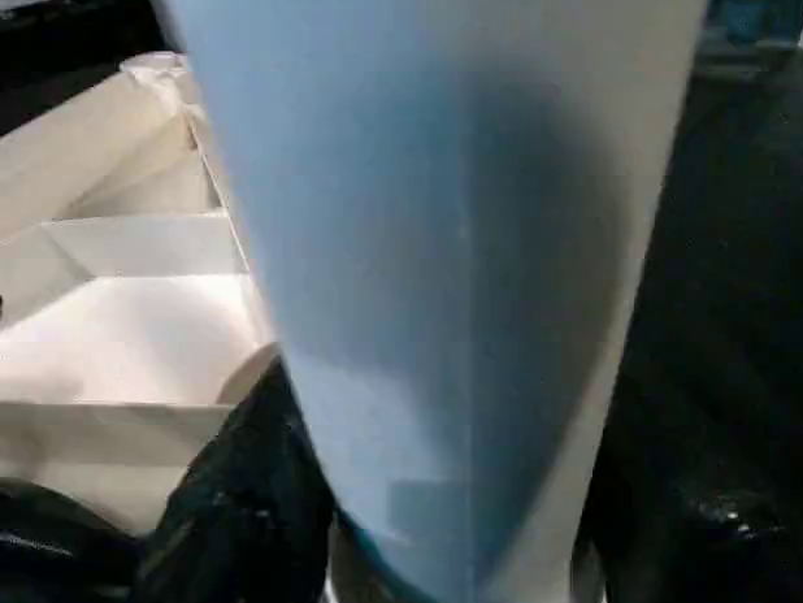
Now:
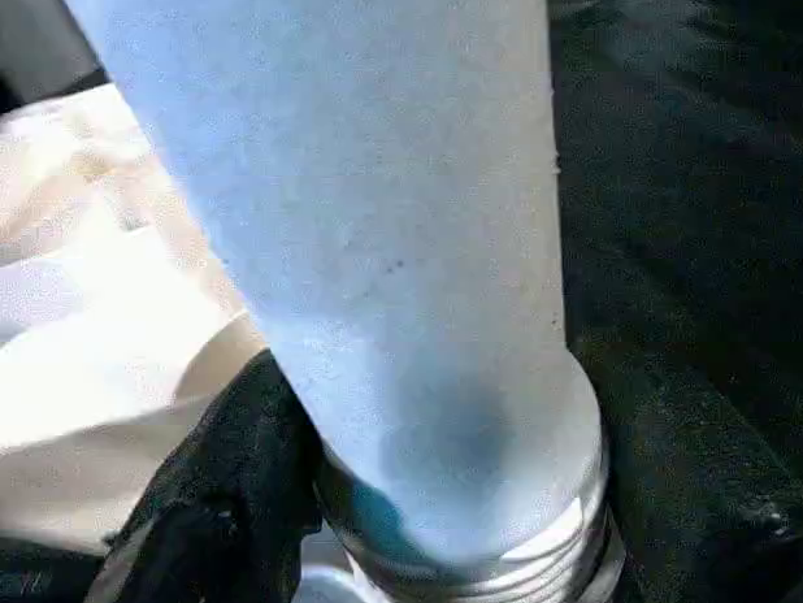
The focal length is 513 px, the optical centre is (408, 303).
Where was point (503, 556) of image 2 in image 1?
out of view
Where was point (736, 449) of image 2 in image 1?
on the gripper
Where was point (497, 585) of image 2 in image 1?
out of view
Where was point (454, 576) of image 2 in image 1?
out of view
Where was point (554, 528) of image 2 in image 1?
out of view
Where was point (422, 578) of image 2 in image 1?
out of view
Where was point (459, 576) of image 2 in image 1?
out of view
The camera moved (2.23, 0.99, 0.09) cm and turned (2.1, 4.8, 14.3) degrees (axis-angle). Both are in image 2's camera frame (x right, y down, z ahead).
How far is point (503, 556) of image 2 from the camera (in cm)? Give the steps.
Same point in image 1: out of view, so can't triangulate
Estimated depth ~ 7.4 cm
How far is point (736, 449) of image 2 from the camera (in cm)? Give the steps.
Same point in image 1: it moves with the camera, so can't triangulate
Estimated depth ~ 6.4 cm
